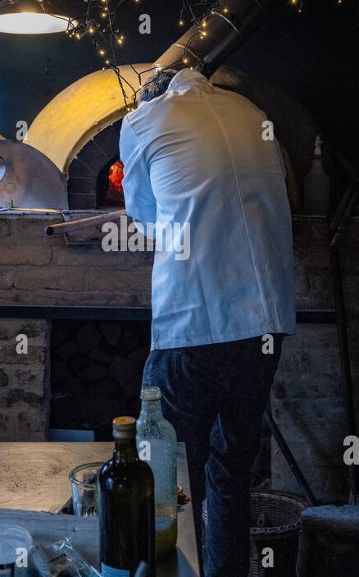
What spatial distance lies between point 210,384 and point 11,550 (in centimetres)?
141

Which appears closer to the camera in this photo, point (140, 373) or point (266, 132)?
point (266, 132)

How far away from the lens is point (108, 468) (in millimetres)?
1466

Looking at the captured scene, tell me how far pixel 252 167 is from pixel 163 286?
19.4 inches

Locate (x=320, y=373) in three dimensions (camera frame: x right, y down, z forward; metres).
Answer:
(0.62, 0.37, 3.90)

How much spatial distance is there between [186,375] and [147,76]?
2175mm

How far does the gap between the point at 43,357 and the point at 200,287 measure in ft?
5.40

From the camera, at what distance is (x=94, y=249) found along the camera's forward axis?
4149 millimetres

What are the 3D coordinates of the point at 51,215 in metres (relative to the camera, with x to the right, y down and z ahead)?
(-0.62, -0.35, 4.19)

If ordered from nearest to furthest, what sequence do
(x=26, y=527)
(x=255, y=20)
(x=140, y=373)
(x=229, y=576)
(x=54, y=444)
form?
(x=26, y=527) < (x=54, y=444) < (x=229, y=576) < (x=255, y=20) < (x=140, y=373)

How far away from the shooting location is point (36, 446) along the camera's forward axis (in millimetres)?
2253

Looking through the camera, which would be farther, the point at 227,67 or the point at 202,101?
the point at 227,67

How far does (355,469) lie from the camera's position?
3.56m

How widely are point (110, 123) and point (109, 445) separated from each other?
98.1 inches

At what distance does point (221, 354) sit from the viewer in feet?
9.27

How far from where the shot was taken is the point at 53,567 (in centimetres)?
147

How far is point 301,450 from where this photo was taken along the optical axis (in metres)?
3.89

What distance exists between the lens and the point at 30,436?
4.22 metres

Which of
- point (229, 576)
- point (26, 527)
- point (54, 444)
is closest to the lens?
point (26, 527)

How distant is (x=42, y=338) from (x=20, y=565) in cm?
281

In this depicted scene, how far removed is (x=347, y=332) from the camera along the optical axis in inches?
152

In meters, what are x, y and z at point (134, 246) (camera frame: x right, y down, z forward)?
(-0.21, -0.20, 4.11)

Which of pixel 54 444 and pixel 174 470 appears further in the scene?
pixel 54 444
